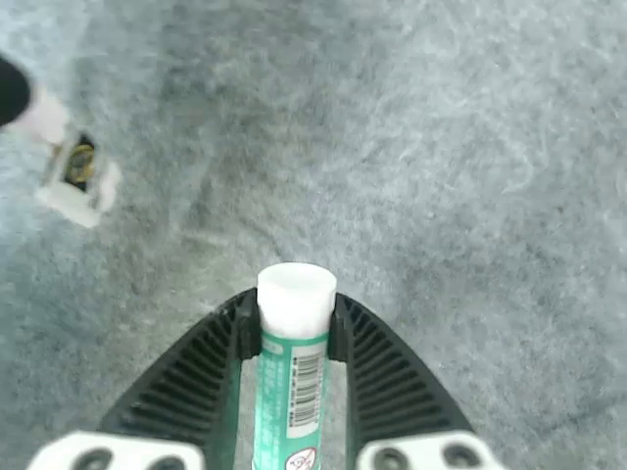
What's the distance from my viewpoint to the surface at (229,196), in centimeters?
23 centimeters.
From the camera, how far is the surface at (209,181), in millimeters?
229 millimeters.
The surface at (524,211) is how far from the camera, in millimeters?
231 millimeters.
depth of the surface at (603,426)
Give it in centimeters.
23 centimeters.
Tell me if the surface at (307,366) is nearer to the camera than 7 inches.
Yes.
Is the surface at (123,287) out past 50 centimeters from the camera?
No.
